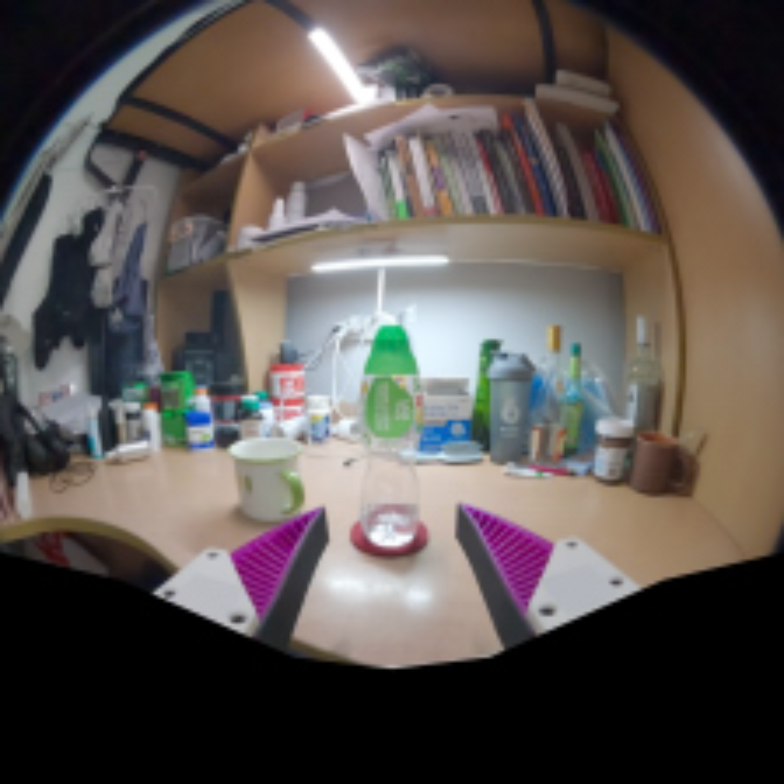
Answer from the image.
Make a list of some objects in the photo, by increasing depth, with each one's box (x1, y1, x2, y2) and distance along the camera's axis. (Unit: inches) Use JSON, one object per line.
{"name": "clear plastic bottle", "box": [360, 326, 424, 550], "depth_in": 10.9}
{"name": "red round coaster", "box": [350, 522, 427, 556], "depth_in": 12.4}
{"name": "white mug", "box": [228, 438, 304, 522], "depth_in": 12.9}
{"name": "book", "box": [500, 116, 546, 214], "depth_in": 16.6}
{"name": "clear glass bottle", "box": [626, 315, 662, 434], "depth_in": 17.8}
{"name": "book", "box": [452, 130, 490, 214], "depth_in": 18.6}
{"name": "book", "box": [430, 133, 472, 214], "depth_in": 19.2}
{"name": "book", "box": [396, 136, 427, 217], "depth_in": 19.5}
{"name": "book", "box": [424, 136, 455, 217], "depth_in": 19.5}
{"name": "book", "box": [410, 133, 441, 217], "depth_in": 19.6}
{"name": "gray shaker bottle", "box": [486, 350, 536, 466], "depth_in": 21.4}
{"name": "green glass bottle", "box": [560, 343, 584, 455], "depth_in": 21.5}
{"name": "green glass bottle", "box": [472, 340, 500, 452], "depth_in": 26.0}
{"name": "red white canister", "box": [270, 364, 304, 402], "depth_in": 30.6}

